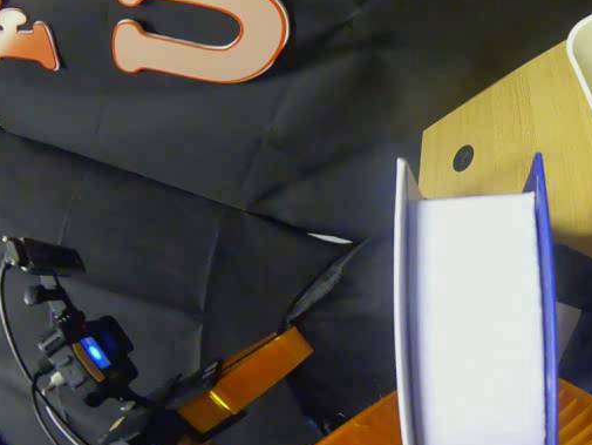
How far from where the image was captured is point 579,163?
0.358m

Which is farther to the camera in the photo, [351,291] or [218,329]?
[218,329]

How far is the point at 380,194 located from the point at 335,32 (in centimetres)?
44.1

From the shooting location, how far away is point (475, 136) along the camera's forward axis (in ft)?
1.916

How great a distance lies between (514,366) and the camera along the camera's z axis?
7.3cm

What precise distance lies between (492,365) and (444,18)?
0.490 m

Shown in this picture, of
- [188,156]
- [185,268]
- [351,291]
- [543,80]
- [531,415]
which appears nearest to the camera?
[531,415]

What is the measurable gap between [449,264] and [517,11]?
47.4 cm

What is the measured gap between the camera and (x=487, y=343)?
0.256 feet

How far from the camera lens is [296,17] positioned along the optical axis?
1.413 feet

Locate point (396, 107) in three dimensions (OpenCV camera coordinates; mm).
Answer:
(166, -230, 620)

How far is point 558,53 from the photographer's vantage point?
1.405 ft

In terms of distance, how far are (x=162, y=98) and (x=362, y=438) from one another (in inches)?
26.33

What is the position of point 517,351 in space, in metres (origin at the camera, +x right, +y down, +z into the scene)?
(0.050, 0.037, 0.074)

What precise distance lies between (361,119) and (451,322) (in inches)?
24.52

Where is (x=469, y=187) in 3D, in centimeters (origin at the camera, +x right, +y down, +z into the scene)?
(28.4, -6.8, 57.1)

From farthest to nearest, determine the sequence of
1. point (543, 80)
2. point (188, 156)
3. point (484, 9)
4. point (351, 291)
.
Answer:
point (188, 156) → point (543, 80) → point (484, 9) → point (351, 291)

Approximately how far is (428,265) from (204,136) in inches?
26.86

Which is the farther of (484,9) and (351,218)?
(351,218)

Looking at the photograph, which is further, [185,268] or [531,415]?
[185,268]

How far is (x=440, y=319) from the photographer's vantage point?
0.085m

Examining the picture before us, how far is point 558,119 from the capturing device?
0.406 meters

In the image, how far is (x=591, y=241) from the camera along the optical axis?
0.323m
